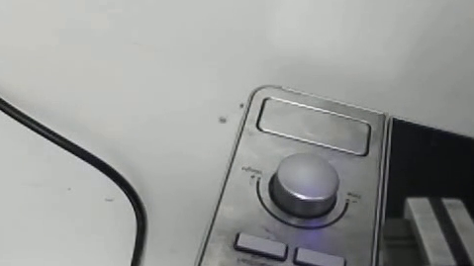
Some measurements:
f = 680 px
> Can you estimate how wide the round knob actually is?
3.1 centimetres.
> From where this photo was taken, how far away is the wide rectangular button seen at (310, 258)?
29.9 centimetres.
